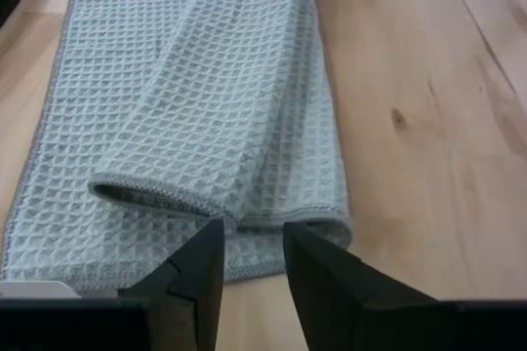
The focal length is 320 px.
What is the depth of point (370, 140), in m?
0.182
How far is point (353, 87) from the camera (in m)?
0.204
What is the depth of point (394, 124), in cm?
18.9
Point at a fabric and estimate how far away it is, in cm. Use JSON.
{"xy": [186, 137], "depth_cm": 14.8}
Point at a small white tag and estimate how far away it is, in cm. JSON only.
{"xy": [41, 289], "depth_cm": 13.5}
